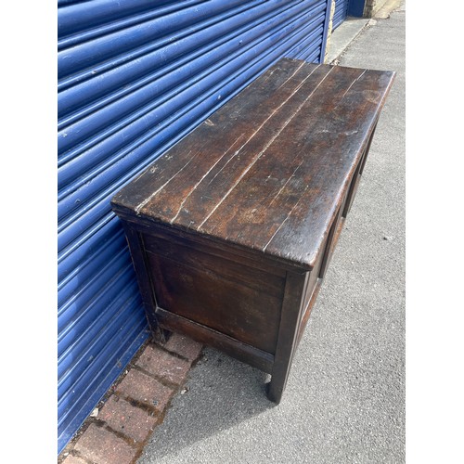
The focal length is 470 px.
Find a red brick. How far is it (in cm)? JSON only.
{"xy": [127, 418], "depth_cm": 162.3}
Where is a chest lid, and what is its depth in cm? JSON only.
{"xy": [267, 161], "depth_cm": 152.5}
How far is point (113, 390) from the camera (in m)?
1.703
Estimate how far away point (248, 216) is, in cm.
132.2
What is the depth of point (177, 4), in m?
1.513
